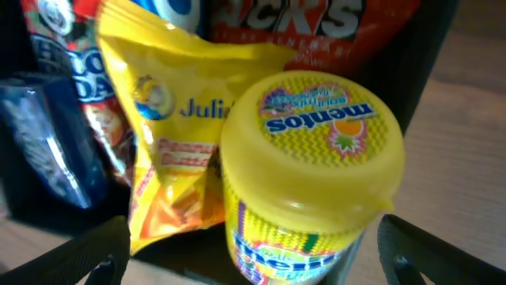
What two moves in the plane normal to the approach direction would put the TCP in line with the yellow packet located at [179, 75]?
Options: 22 mm to the right, 56 mm up | 22 mm to the left, 56 mm down | 22 mm to the left, 56 mm up | 22 mm to the right, 56 mm down
Answer:
22 mm to the left, 56 mm up
Do you know how far the fingertips are from the lid located at [313, 147]?
Options: 25 mm | 14 mm | 46 mm | 84 mm
Answer:
46 mm
Side offset from my fingertips to the box located at [190, 253]?
Options: 35 mm to the right | 35 mm to the left
Answer:
35 mm to the left
Tell me whether the jaws would still fall short of the box located at [190, 253] once pushed 20 mm along their axis.
Options: No | Yes
Answer:
Yes
How far must the end effector travel sideways and vertically to aim directly at the blue mint packet located at [43, 115]?
Options: 102 mm to the left, 31 mm up | 102 mm to the left, 31 mm down | 102 mm to the right, 31 mm down | 102 mm to the right, 31 mm up
Answer:
102 mm to the left, 31 mm up
Please estimate how far the blue mint packet located at [43, 115] lies ahead of the gripper tips along its pointing axis.
Options: 273 mm | 83 mm | 45 mm | 150 mm
Answer:
45 mm
